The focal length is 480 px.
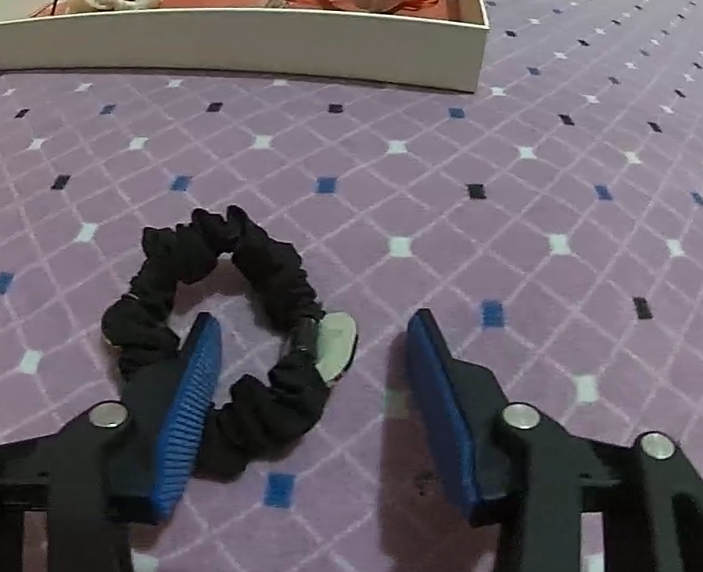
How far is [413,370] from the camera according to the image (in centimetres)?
11.8

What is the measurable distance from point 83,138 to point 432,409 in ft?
0.59

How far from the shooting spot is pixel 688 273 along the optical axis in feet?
0.48

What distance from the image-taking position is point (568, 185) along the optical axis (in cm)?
17.1

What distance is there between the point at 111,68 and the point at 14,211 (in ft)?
0.36

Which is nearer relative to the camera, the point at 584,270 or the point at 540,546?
the point at 540,546

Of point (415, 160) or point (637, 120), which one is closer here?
point (415, 160)

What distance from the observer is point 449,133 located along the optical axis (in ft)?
0.62

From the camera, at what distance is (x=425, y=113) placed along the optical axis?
0.20 metres

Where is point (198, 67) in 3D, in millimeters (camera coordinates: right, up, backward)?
(-76, 108, -216)

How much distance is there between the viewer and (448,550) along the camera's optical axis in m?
0.10

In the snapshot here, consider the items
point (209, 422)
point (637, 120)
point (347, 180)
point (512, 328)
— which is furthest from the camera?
point (637, 120)

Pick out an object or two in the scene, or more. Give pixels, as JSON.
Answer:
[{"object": "black scrunchie", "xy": [224, 326]}]

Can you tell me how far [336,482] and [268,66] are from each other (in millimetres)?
186

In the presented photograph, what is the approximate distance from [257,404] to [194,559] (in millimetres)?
42

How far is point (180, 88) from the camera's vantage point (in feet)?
0.67

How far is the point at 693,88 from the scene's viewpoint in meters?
0.24

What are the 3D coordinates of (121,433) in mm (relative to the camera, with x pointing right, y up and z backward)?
(-38, -26, -73)
